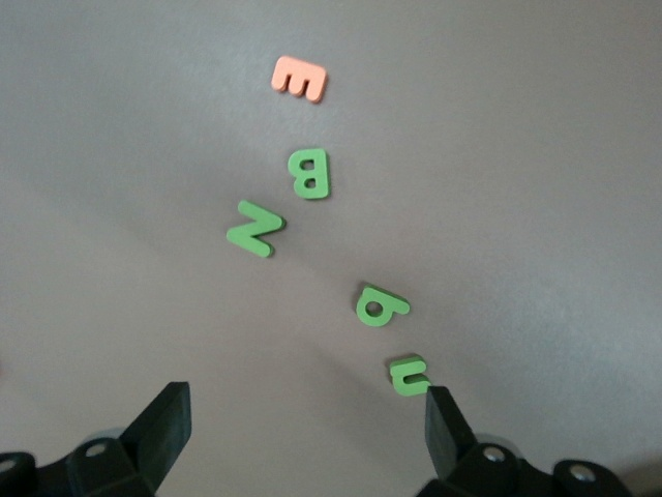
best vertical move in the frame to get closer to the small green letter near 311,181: up
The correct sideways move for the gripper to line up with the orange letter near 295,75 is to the left.
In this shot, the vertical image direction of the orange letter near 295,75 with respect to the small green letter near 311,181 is up.
